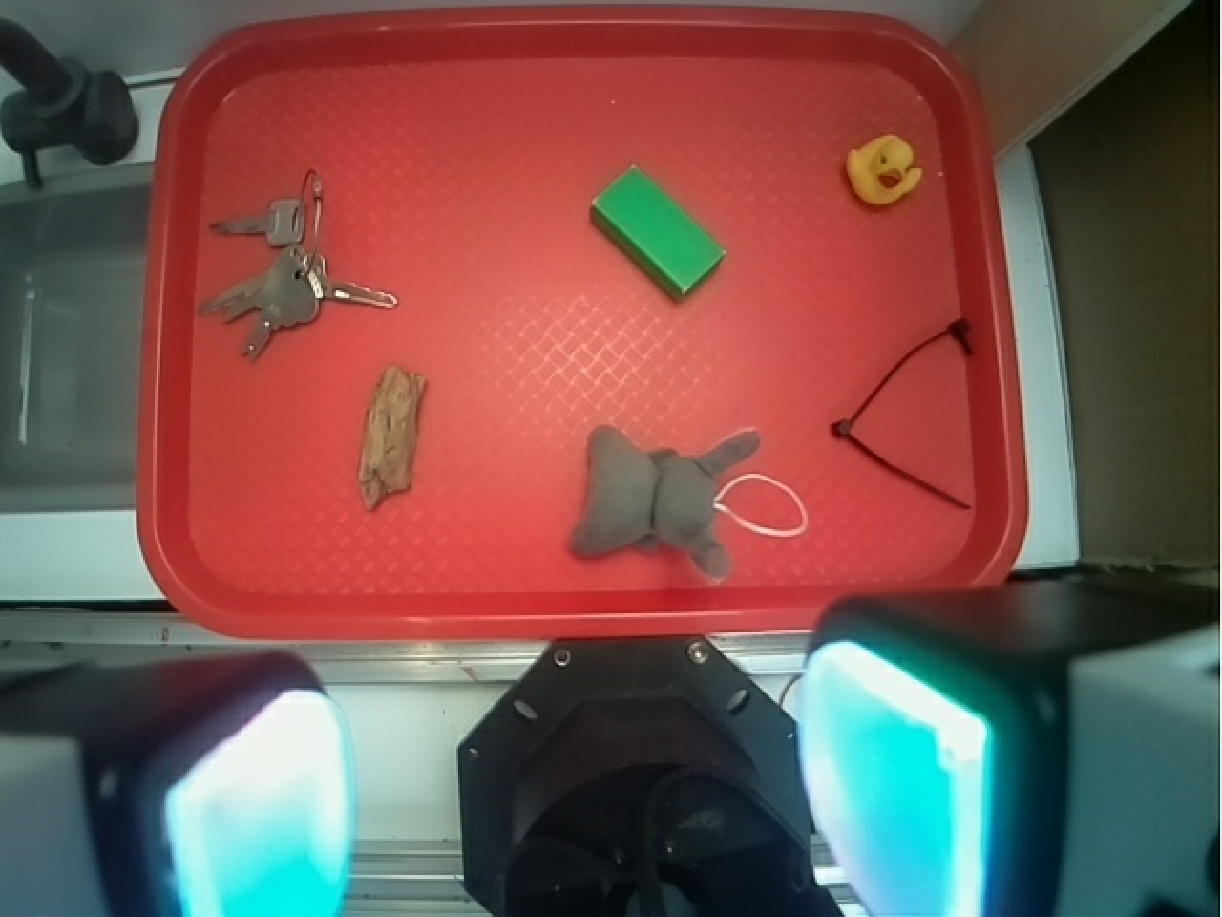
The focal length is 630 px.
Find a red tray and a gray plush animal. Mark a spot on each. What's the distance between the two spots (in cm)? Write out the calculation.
Red tray: at (575, 602), depth ≈ 29.1 cm
Gray plush animal: at (655, 497), depth ≈ 26.9 cm
Difference in the image plane ≈ 6.0 cm
Depth difference = 29.1 - 26.9 = 2.2 cm
Total distance = √(difference in the image plane² + depth difference²) = √(6.0² + 2.2²) = 6.4 cm
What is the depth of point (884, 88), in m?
0.322
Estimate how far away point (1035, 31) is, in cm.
26.3
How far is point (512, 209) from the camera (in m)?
0.308
